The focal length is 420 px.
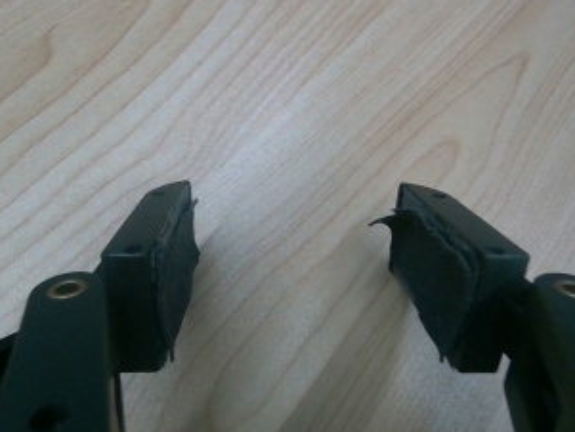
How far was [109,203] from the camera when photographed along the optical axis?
0.374ft

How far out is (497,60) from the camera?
0.15 m

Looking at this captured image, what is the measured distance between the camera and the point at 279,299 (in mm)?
105

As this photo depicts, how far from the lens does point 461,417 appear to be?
0.312 ft

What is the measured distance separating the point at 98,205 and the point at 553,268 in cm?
12.5

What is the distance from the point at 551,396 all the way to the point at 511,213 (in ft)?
0.22

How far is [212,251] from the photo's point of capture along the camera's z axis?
110 millimetres

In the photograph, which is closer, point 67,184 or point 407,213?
point 407,213

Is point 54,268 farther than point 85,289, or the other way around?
point 54,268

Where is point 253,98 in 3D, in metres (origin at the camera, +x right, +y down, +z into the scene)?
(-0.011, -0.038, 0.134)

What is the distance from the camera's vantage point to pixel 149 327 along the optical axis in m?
0.07

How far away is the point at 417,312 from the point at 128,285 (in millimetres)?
72

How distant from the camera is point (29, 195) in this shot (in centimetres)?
11.3

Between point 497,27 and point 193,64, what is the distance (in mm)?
111

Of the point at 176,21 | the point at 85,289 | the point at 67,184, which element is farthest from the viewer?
the point at 176,21

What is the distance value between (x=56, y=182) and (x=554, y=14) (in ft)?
0.61

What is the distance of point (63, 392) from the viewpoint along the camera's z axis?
0.156 feet

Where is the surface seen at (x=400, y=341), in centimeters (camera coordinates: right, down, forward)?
(2.7, 3.1, 10.2)

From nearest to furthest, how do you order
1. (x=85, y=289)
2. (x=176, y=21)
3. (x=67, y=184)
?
(x=85, y=289) < (x=67, y=184) < (x=176, y=21)

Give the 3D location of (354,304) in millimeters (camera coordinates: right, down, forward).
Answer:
(17, 23, 106)

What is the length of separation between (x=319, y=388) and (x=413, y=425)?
0.02 metres

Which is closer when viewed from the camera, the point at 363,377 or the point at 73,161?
the point at 363,377

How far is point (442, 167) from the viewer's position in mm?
126
